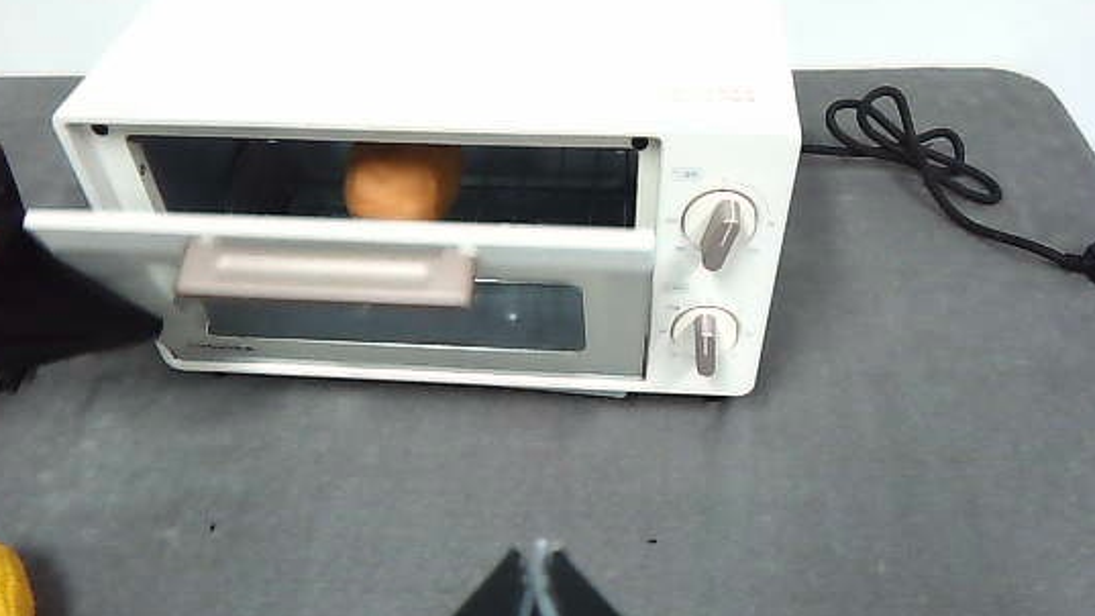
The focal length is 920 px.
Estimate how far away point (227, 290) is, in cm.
46.3
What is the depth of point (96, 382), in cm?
59.7
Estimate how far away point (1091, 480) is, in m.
0.528
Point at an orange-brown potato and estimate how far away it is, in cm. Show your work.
Pixel: (392, 180)
Opposite edges: (345, 179), (457, 183)
Size in pixels = sqrt((457 - 345)**2 + (183 - 179)**2) = 112 px
True size ~ 6.0 cm
Depth = focal length * true size / size in pixels = 920 * 6.0 / 112 = 49.3 cm
